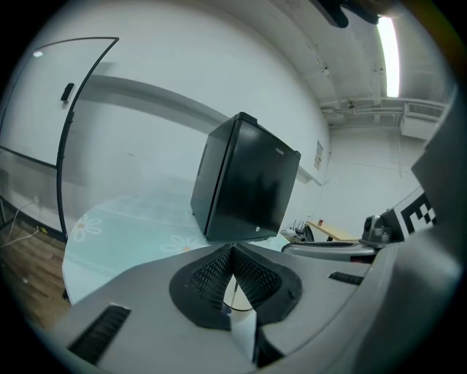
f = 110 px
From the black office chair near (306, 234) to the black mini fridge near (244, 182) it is 2382 mm.
